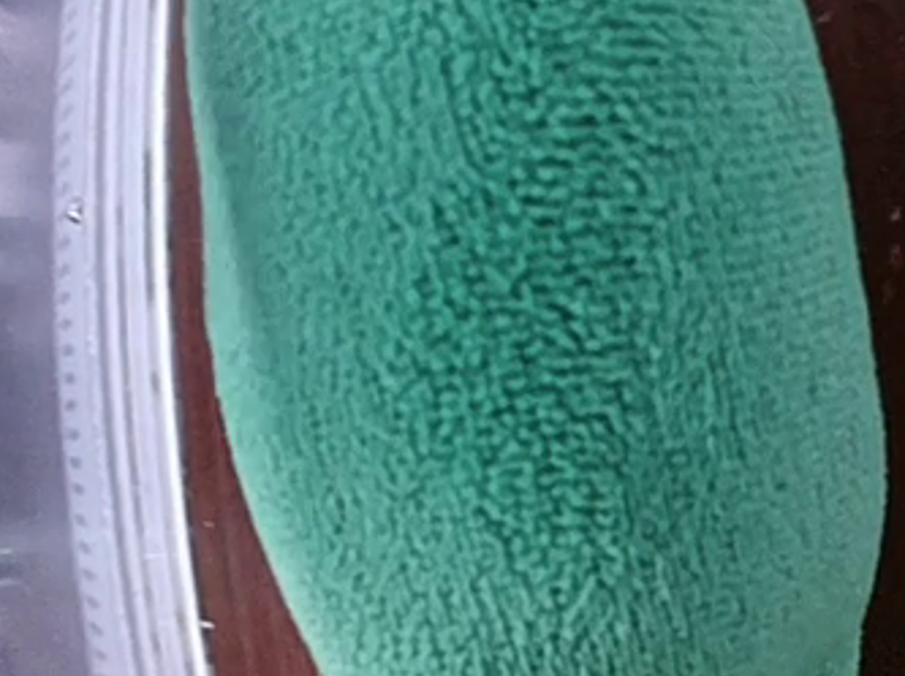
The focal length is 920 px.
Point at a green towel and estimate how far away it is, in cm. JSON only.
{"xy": [523, 316], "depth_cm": 6.1}
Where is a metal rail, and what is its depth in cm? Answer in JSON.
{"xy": [74, 424], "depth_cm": 32.2}
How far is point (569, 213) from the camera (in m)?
0.061
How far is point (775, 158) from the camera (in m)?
0.067
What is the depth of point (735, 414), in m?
0.065
